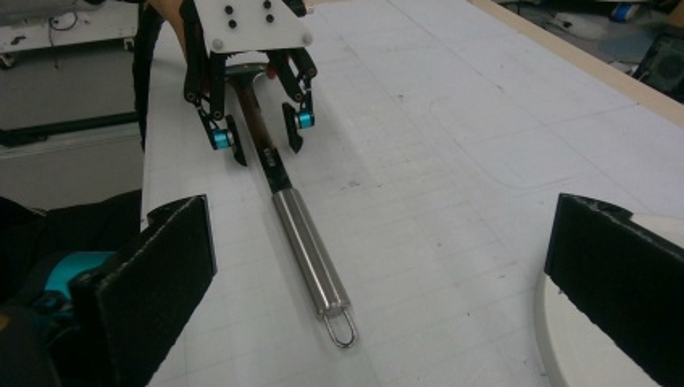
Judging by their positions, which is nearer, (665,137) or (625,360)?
(625,360)

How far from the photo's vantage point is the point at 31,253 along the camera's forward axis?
38.0cm

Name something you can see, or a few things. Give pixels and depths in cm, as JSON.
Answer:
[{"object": "handle", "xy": [312, 258], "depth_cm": 22.4}]

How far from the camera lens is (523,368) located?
19.1 cm

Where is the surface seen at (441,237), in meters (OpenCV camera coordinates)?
(0.071, 0.032, 0.252)

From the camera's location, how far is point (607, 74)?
0.434 metres

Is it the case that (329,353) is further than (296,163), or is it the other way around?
(296,163)

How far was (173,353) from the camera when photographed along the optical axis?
0.636 feet

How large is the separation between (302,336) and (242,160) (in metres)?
0.156

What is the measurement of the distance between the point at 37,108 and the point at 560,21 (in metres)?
2.880

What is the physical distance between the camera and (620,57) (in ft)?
6.311

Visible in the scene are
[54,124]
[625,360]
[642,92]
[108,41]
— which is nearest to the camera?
[625,360]

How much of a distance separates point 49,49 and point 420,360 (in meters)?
2.428

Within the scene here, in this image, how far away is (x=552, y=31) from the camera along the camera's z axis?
2.150m

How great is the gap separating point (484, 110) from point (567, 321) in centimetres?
23.4

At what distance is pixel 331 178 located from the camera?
0.963 feet

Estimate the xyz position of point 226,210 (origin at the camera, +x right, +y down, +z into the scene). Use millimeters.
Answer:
(-88, 13, 267)

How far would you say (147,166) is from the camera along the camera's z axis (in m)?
0.299
